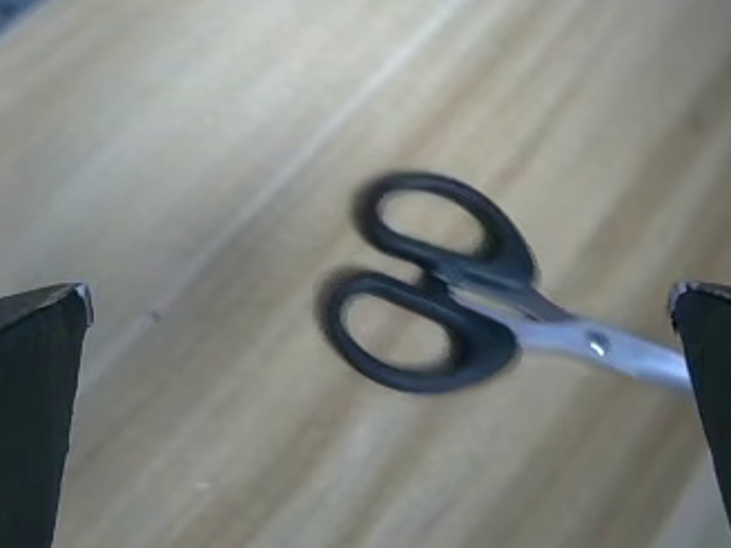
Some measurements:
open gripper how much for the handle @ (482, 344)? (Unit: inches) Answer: 1.1in
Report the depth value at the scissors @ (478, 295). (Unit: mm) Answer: 242mm
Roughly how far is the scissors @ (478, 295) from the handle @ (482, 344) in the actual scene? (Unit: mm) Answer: 14mm
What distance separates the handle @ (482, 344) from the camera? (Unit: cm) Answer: 23.6cm
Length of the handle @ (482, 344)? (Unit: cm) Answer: 5.3cm
